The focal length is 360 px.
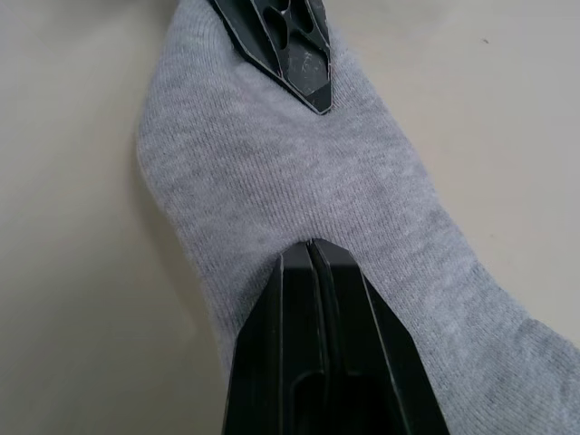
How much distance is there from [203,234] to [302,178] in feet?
0.103

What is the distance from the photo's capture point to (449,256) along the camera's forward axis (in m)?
0.106

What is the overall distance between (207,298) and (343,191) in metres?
0.050

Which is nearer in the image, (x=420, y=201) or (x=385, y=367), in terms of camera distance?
(x=385, y=367)

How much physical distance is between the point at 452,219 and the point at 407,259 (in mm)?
32

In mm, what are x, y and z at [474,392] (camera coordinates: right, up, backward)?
(47, -45, -90)

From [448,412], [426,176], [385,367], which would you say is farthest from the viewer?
[426,176]

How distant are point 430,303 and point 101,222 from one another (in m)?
0.100

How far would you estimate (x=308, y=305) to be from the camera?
67 mm

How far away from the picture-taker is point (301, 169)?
10.2cm

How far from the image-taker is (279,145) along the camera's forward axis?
10.3 cm

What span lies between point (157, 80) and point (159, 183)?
1.31 inches

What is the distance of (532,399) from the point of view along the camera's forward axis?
90mm

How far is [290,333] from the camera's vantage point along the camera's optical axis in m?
0.062

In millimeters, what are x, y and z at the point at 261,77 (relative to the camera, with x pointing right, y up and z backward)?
(-9, 47, -119)

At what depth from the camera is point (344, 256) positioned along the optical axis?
8.0 cm

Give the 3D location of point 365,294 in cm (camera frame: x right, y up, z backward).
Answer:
(1.5, -1.5, -7.0)

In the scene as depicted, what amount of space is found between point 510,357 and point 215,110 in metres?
0.106

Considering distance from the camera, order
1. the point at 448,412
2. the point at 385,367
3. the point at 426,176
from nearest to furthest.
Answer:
the point at 385,367 < the point at 448,412 < the point at 426,176

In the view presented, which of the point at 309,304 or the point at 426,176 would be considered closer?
the point at 309,304

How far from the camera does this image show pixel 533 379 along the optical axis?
0.302 ft

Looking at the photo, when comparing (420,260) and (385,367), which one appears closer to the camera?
(385,367)

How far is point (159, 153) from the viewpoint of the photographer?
3.89 inches
